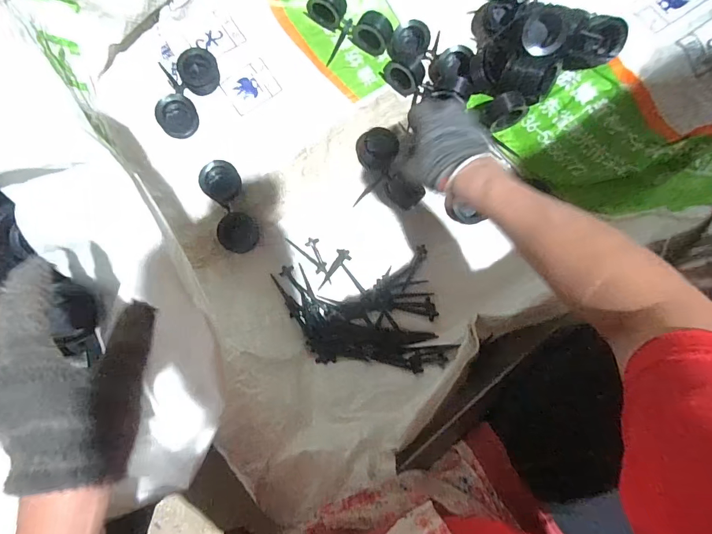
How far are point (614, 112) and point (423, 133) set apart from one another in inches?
12.46

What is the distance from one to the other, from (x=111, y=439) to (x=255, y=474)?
0.246 m

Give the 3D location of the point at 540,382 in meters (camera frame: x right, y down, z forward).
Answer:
(0.196, 0.124, 0.432)

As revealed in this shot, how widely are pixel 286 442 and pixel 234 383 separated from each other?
90 millimetres

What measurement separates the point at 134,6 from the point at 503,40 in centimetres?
51.9

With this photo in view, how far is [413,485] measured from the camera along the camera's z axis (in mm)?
412

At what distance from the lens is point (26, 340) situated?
0.211m

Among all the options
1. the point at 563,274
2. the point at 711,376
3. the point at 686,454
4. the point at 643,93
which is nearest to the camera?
the point at 686,454

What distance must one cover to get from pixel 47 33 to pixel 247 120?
0.270 m

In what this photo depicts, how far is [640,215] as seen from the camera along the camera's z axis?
506 mm

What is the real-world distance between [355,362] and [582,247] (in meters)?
0.352

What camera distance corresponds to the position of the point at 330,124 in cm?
63.0

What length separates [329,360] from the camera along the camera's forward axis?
1.894 feet

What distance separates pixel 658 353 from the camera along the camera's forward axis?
24.6 cm

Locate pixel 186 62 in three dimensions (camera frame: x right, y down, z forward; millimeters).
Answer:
(-256, -307, 585)

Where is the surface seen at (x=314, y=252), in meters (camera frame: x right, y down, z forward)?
(-0.066, -0.022, 0.616)

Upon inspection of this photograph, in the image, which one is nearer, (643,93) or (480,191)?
(480,191)

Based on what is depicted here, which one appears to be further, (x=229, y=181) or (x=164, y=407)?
(x=229, y=181)

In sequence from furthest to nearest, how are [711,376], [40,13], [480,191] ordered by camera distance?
[40,13]
[480,191]
[711,376]

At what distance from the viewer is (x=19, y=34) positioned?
0.438 meters

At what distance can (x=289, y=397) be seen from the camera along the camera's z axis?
492 millimetres

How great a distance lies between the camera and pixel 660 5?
574mm

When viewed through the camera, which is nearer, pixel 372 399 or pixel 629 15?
pixel 372 399
